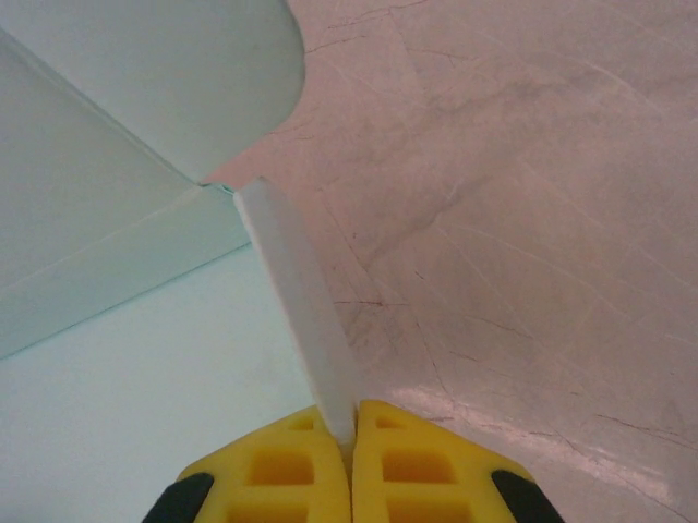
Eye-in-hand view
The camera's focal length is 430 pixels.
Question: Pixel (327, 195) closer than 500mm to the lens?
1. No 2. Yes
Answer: 2

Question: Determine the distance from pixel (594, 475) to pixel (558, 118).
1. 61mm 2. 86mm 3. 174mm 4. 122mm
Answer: 4

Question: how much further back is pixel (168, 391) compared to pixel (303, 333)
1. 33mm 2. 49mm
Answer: 2

